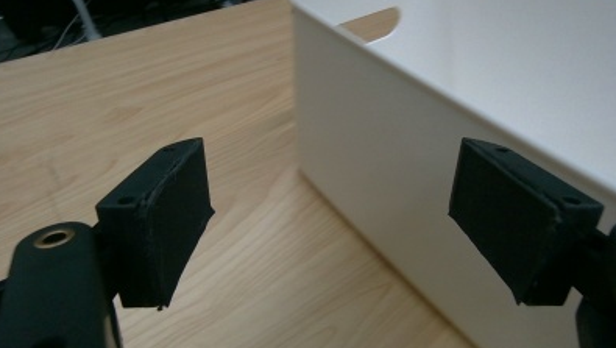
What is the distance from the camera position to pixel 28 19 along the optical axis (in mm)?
1638

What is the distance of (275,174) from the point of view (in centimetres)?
30.8

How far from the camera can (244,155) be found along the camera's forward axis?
12.67 inches

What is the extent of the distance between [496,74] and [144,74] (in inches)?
14.77

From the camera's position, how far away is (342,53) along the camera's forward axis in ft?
0.64

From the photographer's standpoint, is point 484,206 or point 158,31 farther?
point 158,31

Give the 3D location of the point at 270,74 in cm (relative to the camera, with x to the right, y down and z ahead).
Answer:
(-4.6, -12.3, 41.6)

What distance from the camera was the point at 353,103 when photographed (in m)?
0.21

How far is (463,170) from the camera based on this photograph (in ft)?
0.31

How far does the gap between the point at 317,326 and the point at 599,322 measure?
7.05 inches

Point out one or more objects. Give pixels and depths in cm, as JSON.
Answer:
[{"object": "bin wall", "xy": [400, 155], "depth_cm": 19.3}]

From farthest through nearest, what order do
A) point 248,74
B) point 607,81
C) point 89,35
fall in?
point 89,35 → point 248,74 → point 607,81

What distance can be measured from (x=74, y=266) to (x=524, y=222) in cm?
9.1

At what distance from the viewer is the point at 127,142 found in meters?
0.32

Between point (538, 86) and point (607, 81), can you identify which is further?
point (538, 86)

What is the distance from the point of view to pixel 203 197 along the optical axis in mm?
96

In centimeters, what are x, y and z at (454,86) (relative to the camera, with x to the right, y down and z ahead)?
(13.7, -8.2, 31.4)

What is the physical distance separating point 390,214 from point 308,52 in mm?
120
